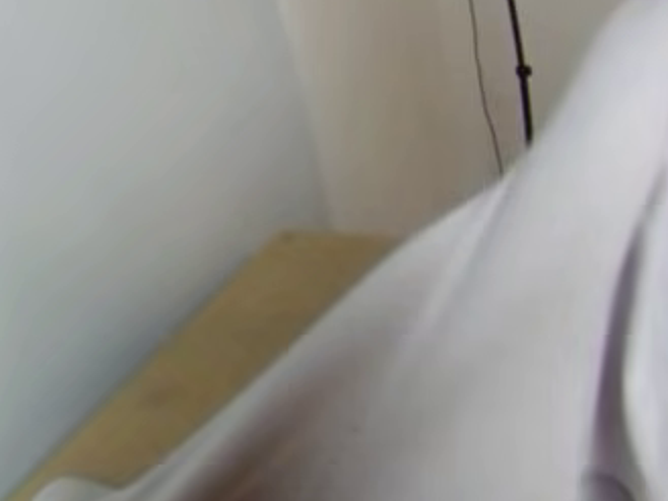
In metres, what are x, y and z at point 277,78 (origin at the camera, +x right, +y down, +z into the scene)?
(-0.065, -0.233, 0.939)

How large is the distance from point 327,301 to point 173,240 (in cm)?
17.7

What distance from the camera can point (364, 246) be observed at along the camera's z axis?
2.581 ft

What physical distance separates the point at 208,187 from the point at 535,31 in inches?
39.59

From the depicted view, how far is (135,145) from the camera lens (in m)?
0.673

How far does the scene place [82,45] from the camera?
0.606m

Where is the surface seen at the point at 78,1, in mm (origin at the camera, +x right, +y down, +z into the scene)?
(-219, -242, 602)

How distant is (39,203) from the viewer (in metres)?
0.557

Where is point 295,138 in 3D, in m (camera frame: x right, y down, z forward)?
(-0.048, -0.155, 0.982)

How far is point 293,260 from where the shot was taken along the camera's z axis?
78.1 cm

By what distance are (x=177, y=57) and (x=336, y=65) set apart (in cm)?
41.9

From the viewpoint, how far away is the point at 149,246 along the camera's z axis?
69.1 centimetres

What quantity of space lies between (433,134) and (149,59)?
37.74 inches

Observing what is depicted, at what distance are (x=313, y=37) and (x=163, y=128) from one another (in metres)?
0.411

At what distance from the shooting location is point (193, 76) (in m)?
0.769

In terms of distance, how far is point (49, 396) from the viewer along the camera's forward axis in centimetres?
56.5

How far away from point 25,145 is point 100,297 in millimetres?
164

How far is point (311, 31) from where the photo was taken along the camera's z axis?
1.041 meters
